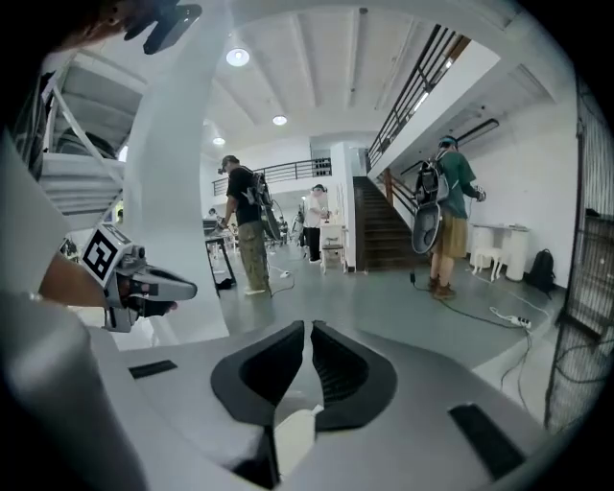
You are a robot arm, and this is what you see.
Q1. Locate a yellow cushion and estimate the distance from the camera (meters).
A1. not in this picture

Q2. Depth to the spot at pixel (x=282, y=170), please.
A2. 5.07 m

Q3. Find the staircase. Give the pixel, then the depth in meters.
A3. (x=384, y=225), 3.00 m

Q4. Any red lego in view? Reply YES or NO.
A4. NO

